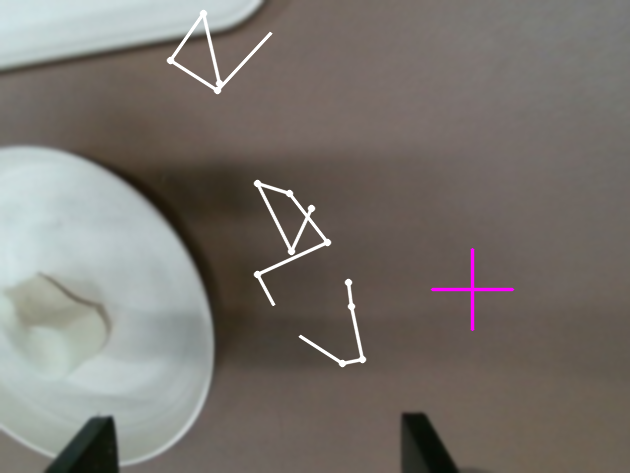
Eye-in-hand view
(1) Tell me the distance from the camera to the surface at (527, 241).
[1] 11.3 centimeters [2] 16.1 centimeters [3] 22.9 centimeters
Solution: [3]
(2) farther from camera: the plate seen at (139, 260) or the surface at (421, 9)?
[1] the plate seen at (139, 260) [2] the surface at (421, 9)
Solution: [1]
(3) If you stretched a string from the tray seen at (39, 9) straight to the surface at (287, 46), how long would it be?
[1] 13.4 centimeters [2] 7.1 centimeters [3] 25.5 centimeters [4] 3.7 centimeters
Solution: [1]
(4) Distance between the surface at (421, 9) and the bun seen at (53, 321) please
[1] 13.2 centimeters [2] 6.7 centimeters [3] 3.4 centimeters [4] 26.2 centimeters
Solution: [4]
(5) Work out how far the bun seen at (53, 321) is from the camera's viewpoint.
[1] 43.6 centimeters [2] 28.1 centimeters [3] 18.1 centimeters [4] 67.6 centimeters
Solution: [2]
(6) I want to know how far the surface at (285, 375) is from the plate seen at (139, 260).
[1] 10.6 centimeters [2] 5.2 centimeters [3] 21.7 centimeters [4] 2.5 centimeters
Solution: [1]
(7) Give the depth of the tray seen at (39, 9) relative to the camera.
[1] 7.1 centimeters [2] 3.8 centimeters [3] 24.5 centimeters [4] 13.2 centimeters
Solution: [3]
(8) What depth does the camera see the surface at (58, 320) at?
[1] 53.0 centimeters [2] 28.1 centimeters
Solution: [2]
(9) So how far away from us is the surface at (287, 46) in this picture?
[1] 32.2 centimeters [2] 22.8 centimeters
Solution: [2]
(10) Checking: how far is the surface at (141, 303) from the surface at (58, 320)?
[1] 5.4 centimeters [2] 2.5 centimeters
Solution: [1]
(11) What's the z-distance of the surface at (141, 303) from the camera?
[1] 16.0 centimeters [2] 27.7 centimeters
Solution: [2]
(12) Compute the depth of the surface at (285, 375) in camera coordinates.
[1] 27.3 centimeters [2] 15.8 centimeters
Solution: [1]
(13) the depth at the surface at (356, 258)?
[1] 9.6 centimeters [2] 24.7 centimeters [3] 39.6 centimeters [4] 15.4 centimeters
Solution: [2]
